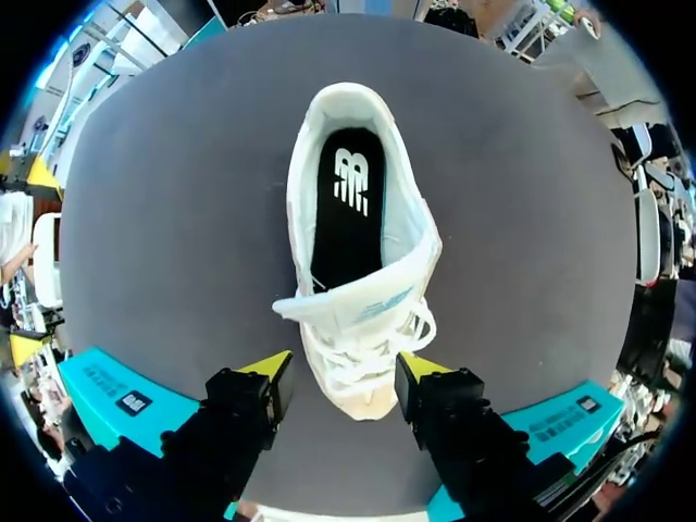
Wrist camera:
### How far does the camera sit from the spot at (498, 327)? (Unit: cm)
23.4 cm

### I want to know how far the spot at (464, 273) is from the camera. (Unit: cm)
23.1 cm

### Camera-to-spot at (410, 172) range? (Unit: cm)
14.4 cm

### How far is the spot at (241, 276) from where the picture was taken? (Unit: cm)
23.7 cm

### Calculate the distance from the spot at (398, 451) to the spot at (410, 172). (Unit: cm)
35.3 cm

